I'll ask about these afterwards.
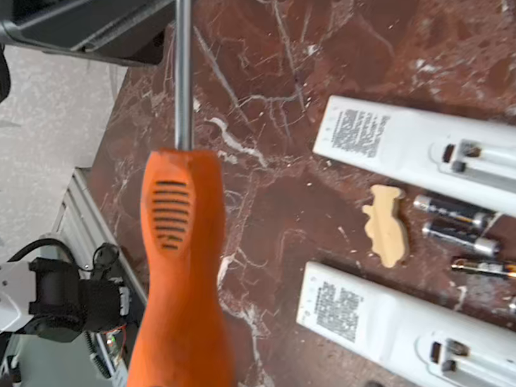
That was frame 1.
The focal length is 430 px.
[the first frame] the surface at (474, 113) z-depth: 321 mm
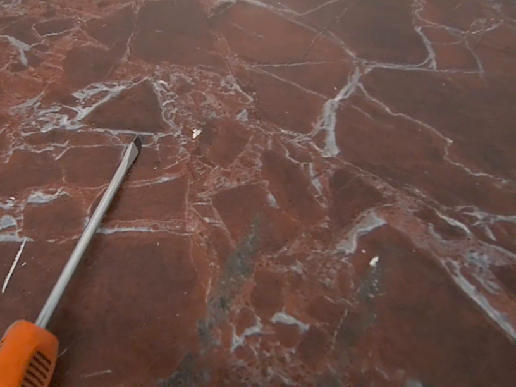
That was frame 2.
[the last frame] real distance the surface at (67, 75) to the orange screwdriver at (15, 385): 161 mm
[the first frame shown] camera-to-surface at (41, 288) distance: 477 mm
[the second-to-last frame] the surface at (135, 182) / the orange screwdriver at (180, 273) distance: 546 mm
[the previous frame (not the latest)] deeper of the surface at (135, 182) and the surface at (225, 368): The surface at (135, 182)
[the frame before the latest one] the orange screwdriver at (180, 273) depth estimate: 106 mm
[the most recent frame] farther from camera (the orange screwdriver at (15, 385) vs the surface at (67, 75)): The surface at (67, 75)
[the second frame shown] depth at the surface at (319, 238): 206 mm
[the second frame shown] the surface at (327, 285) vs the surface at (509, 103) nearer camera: The surface at (327, 285)
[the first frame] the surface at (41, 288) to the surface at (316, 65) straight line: 384 mm
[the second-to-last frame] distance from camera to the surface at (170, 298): 106 mm
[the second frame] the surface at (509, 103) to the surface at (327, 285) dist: 173 mm
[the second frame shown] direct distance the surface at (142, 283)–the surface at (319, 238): 82 mm
